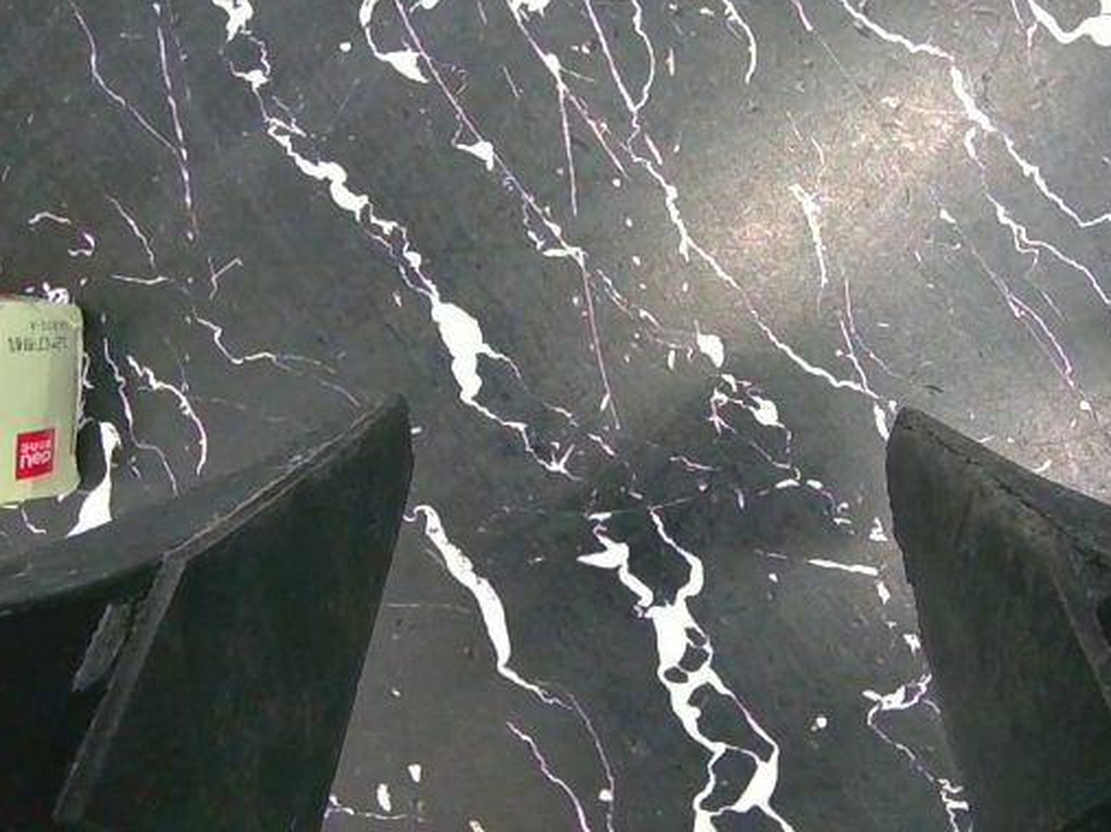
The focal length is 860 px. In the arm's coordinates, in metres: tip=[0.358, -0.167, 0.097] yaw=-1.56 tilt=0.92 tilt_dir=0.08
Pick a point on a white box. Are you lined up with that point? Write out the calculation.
White box: pixel (23, 349)
Spot straight below the gripper: (671, 397)
Error right in the image ≈ -0.172 m
Error up in the image ≈ 0.012 m
Image right, in the arm's axes = (cos(yaw), sin(yaw)) = (cos(-1.56), sin(-1.56)) = (0.011, -1.000)
Image up, in the arm's axes = (-sin(yaw), cos(yaw)) = (1.000, 0.011)
Move = error right × image right + error up × image up = -0.172 × (0.011, -1.000) + 0.012 × (1.000, 0.011) = (0.010, 0.172) m
Goal = tip + move = (0.358, -0.167) + (0.010, 0.172) = (0.368, 0.005) m
Length of the move = √(0.010² + 0.172²) = 0.172 m
Lined up (within 0.02 m)? 0.172 ≥ 0.02, so no
